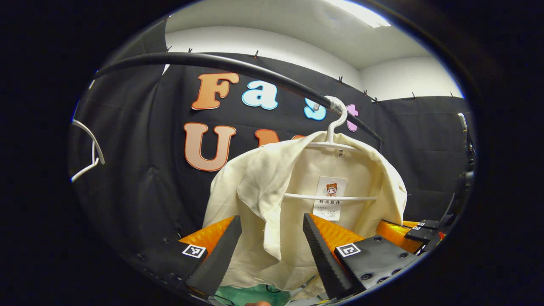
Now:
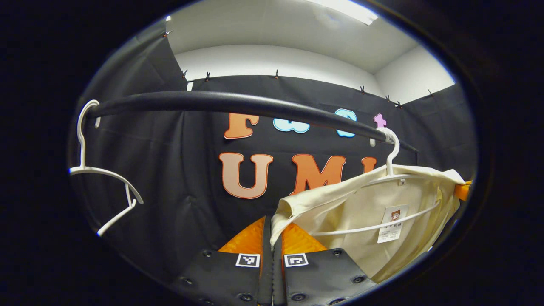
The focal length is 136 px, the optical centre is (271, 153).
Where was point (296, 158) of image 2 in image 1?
[259, 133]
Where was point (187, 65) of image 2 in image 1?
[174, 42]
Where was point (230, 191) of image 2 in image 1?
[192, 162]
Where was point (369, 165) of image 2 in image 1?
hidden
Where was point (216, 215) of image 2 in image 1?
[177, 188]
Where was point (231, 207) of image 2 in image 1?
[192, 180]
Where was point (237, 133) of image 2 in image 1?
[204, 104]
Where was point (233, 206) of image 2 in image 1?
[194, 179]
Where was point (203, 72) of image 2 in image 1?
[186, 48]
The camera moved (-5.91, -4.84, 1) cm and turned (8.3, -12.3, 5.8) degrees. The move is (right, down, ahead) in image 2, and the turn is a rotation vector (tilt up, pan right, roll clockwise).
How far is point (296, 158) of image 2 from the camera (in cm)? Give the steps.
Match in image 1: (259, 133)
Lens distortion: small
Corrected for the turn = (259, 133) rotated by (-8.3, 12.3, -5.8) degrees = (287, 153)
Shift in x = 287 - 296 = -9 px, too small to triangulate
Estimated depth ≈ 79.6 cm
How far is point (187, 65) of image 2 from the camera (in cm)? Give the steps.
Match in image 1: (174, 42)
Lens distortion: too large to triangulate
Estimated depth ≈ 91.2 cm
